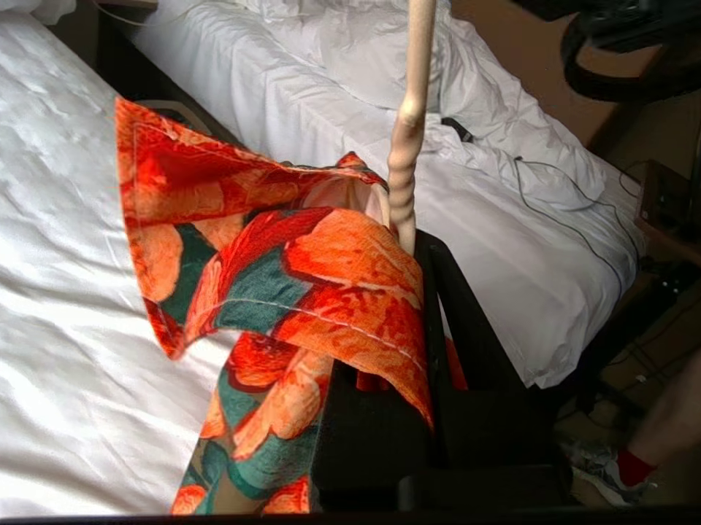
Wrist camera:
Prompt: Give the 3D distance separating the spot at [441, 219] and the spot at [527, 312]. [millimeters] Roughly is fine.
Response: 283 mm

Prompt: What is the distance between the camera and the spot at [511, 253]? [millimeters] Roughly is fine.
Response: 1043 mm

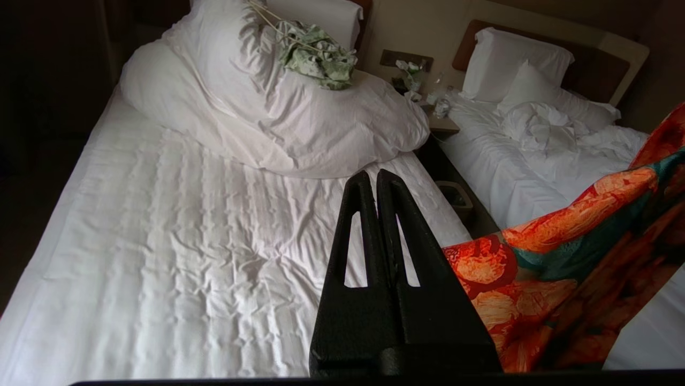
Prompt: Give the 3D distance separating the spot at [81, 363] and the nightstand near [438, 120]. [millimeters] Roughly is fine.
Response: 1997 mm

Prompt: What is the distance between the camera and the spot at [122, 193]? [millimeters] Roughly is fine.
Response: 948 mm

